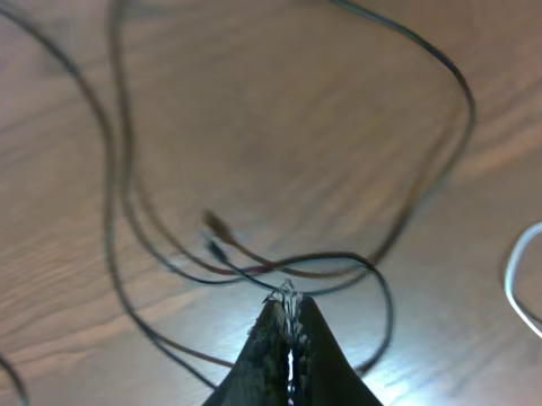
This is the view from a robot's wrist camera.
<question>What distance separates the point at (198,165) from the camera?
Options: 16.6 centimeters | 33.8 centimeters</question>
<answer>33.8 centimeters</answer>
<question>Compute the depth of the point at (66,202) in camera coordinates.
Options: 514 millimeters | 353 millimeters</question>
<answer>353 millimeters</answer>
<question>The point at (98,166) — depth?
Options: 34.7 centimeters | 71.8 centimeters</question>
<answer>34.7 centimeters</answer>
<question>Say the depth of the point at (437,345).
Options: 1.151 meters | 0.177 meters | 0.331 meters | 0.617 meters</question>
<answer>0.331 meters</answer>
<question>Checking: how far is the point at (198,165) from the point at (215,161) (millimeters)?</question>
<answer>16 millimeters</answer>
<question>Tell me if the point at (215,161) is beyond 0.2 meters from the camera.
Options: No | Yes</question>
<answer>Yes</answer>
